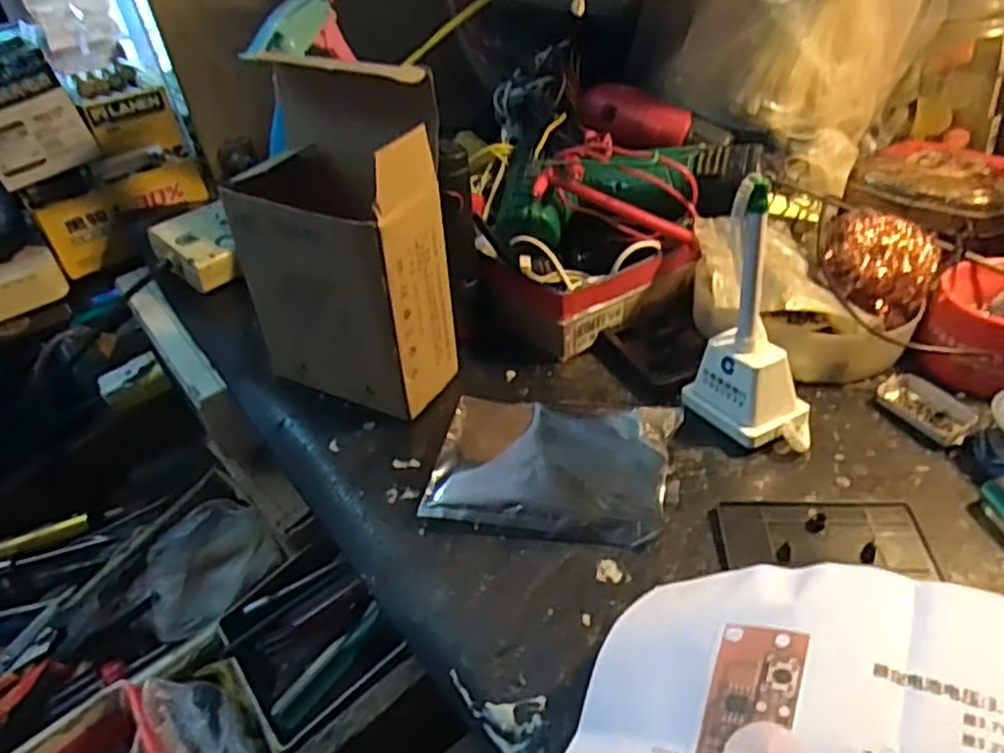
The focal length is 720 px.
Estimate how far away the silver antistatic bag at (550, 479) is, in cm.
39.2
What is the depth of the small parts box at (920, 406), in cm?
40.7
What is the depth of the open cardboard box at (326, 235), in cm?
41.9
